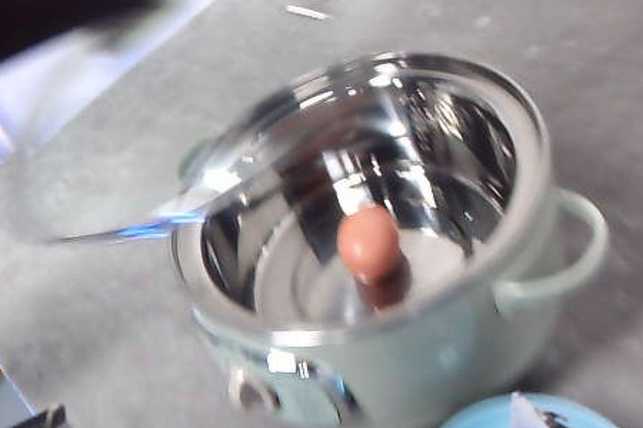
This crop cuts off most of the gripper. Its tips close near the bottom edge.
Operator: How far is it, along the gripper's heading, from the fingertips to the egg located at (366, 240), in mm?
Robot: 292 millimetres forward.
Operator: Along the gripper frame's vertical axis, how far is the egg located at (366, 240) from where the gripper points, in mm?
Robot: 44 millimetres down.
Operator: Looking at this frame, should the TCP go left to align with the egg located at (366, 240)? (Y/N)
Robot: N
